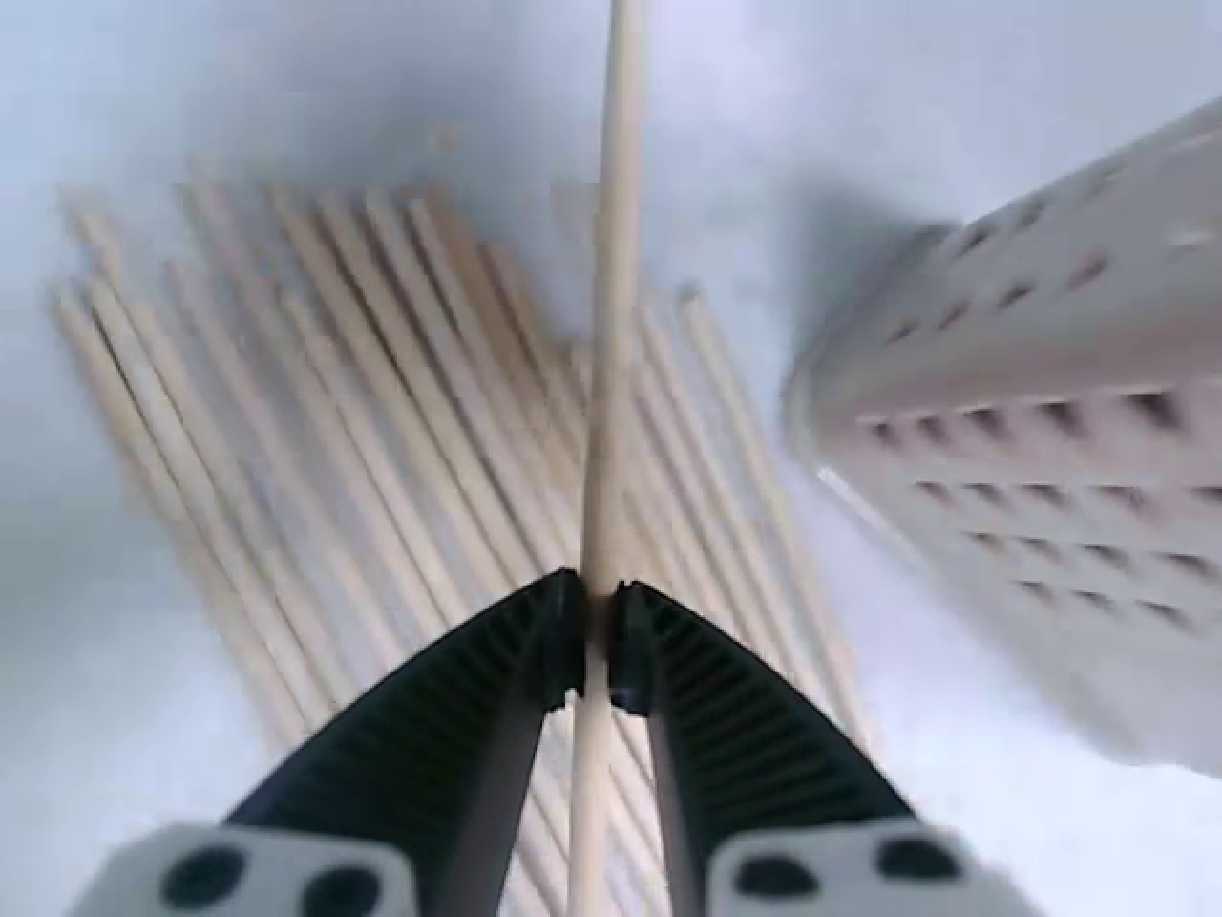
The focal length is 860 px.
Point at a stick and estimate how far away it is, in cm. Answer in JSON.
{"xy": [766, 476], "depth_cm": 19.1}
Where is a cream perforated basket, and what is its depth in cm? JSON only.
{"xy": [1024, 373], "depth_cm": 12.3}
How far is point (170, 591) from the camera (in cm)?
16.2
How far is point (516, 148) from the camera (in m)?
0.174
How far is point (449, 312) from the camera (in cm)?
17.1
